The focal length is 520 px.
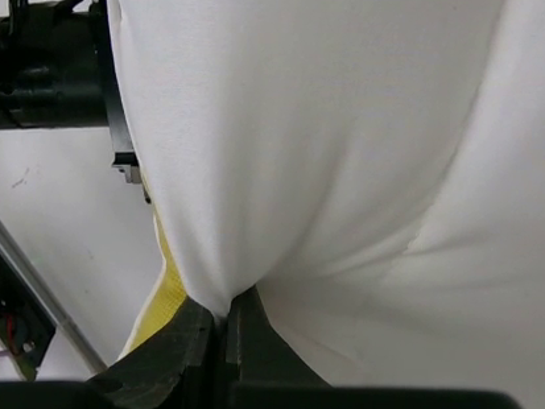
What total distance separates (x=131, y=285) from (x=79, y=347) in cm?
11.5

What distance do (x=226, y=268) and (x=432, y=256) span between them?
0.174 m

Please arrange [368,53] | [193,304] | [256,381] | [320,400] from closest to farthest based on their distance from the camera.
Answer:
[320,400] < [256,381] < [193,304] < [368,53]

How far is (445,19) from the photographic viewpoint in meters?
0.228

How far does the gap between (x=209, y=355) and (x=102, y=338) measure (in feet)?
1.465

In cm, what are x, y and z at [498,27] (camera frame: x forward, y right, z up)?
(23.8, 10.1, 8.0)

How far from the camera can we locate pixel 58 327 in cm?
52.1

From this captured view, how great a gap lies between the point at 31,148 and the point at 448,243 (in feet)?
1.349

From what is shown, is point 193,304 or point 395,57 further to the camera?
point 395,57

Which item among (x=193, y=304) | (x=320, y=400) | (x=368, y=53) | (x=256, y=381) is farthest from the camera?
(x=368, y=53)

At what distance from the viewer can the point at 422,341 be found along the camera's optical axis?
0.289m

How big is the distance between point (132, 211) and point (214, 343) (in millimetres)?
352

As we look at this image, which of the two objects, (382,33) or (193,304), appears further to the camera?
(382,33)

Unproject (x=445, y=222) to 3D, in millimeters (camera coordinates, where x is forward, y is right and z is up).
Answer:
(264, 87, -9)

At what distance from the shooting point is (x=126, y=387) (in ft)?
0.229

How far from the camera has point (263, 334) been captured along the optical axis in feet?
0.317

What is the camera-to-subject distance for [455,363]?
0.287 meters

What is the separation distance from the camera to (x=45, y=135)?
0.484 m

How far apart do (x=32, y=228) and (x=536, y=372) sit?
46.9 cm

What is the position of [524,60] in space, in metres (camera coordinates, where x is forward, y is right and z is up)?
(0.238, 0.113, 0.065)

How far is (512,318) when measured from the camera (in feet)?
0.882

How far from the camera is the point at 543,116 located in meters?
0.240

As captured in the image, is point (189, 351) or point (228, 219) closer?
point (189, 351)
